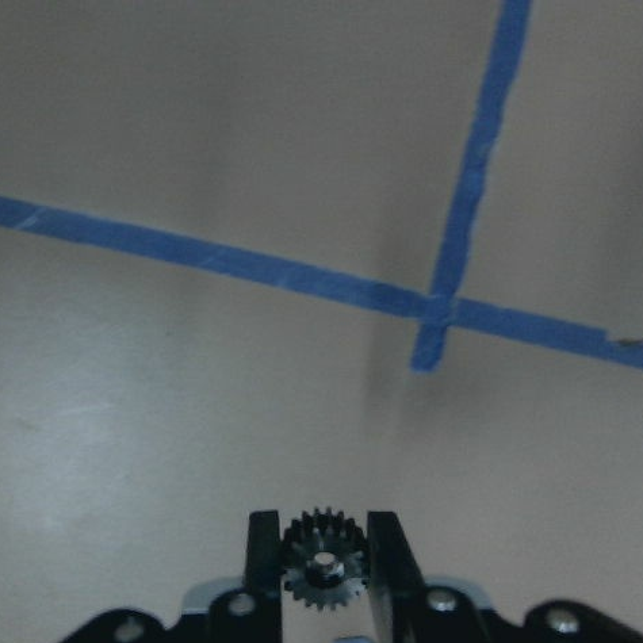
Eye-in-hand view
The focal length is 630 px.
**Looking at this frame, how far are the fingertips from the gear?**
Roughly 1.2 centimetres.

